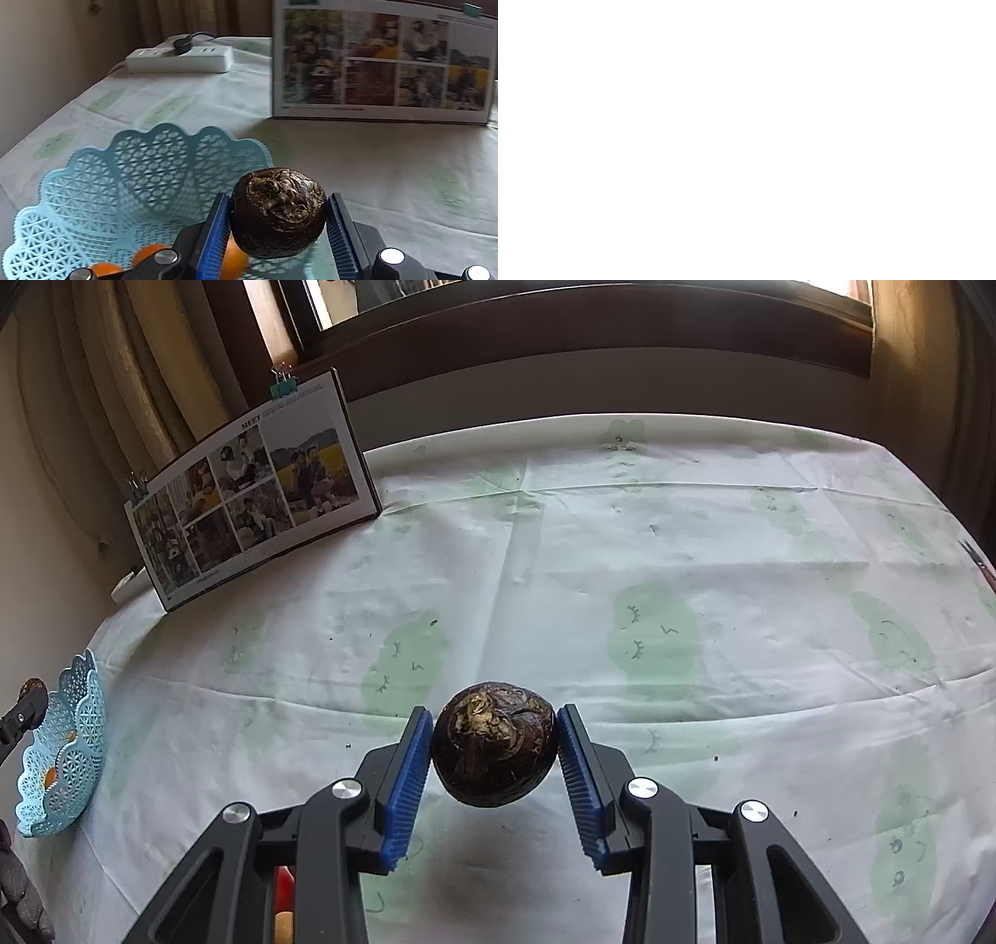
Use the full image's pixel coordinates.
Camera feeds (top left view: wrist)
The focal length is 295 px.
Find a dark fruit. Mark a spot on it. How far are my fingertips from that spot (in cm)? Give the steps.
Where the fingertips would meet: pixel (276, 204), depth ~ 13.1 cm
Dark fruit: pixel (278, 213), depth ~ 10.3 cm
Forward = object depth - fingertip depth = 10.3 - 13.1 = -2.8 cm
Right of the fingertips ~ 0.1 cm
Down from the fingertips ~ -0.4 cm
Distance = sqrt(forward**2 + right**2 + down**2) = sqrt((-2.8)**2 + 0.1**2 + (-0.4)**2) = 2.8 cm
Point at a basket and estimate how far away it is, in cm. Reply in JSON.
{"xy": [98, 197], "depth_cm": 21.1}
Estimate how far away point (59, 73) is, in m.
0.58
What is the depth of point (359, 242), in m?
0.09
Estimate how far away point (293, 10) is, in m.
0.30
